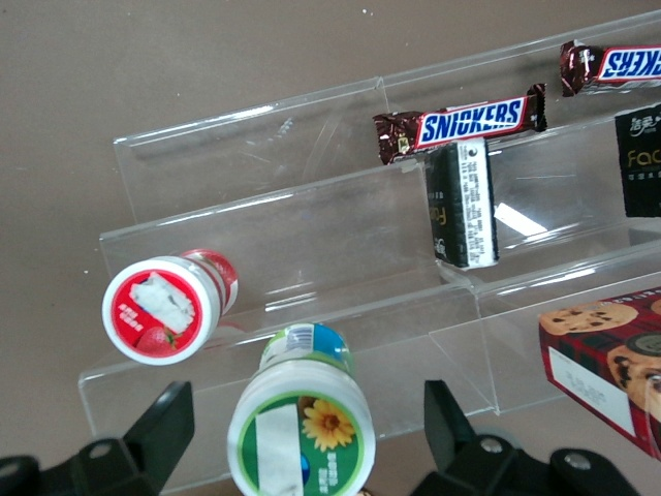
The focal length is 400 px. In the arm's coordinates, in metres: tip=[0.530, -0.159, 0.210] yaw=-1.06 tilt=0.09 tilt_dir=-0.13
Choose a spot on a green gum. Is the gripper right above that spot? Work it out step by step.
Green gum: at (301, 423)
Going straight down, the gripper lands at: (310, 385)
Offset right in the image ≈ -0.004 m
Offset up in the image ≈ -0.009 m
Image right, in the arm's axes = (cos(yaw), sin(yaw)) = (cos(-1.06), sin(-1.06)) = (0.489, -0.872)
Image up, in the arm's axes = (-sin(yaw), cos(yaw)) = (0.872, 0.489)
Move = offset right × image right + offset up × image up = -0.004 × (0.489, -0.872) + (-0.009) × (0.872, 0.489) = (-0.010, -0.001) m
Goal = tip + move = (0.530, -0.159) + (-0.010, -0.001) = (0.520, -0.160) m
Length of the move = √((-0.010)² + (-0.001)²) = 0.010 m
Lined up (within 0.02 m)? 0.010 < 0.02, so yes
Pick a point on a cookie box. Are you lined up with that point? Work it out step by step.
Cookie box: at (609, 357)
Going straight down, the gripper lands at: (310, 385)
Offset right in the image ≈ 0.129 m
Offset up in the image ≈ 0.002 m
Image right, in the arm's axes = (cos(yaw), sin(yaw)) = (cos(-1.06), sin(-1.06)) = (0.489, -0.872)
Image up, in the arm's axes = (-sin(yaw), cos(yaw)) = (0.872, 0.489)
Move = offset right × image right + offset up × image up = 0.129 × (0.489, -0.872) + 0.002 × (0.872, 0.489) = (0.065, -0.112) m
Goal = tip + move = (0.530, -0.159) + (0.065, -0.112) = (0.595, -0.271) m
Length of the move = √(0.065² + (-0.112)²) = 0.129 m
Lined up (within 0.02 m)? 0.129 ≥ 0.02, so no
